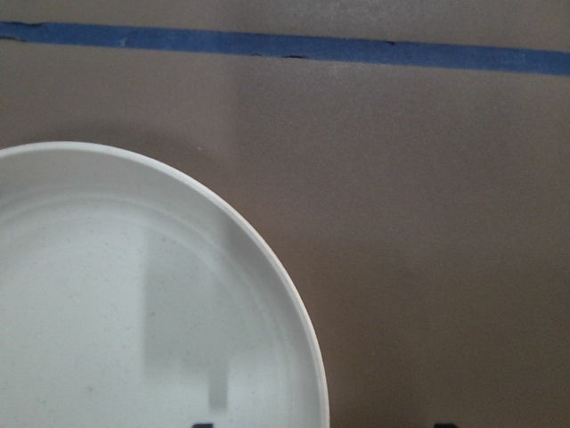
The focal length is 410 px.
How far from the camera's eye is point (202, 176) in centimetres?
17.5

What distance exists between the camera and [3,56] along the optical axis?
0.602 feet

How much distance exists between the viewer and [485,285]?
0.166 m

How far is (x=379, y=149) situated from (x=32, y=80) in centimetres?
15.5

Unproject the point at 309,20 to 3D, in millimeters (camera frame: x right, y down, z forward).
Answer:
(10, -81, 173)

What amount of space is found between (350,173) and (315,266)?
41 mm

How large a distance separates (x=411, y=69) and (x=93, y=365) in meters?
0.179

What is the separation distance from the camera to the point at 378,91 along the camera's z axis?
0.170 meters

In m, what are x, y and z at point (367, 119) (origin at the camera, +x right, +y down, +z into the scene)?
(0.034, -0.038, 0.170)

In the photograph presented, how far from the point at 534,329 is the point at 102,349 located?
175mm

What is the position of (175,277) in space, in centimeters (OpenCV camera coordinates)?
(-4.5, 2.7, 16.8)

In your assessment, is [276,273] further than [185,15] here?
No

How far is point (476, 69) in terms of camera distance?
0.167 meters

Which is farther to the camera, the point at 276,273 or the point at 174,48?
the point at 174,48

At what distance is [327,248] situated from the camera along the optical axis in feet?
0.560

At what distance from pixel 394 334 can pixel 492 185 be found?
7.2 centimetres

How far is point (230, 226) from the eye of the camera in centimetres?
15.6

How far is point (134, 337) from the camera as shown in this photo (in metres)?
0.169

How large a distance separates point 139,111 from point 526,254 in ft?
0.562

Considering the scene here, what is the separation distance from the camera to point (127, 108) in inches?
7.02
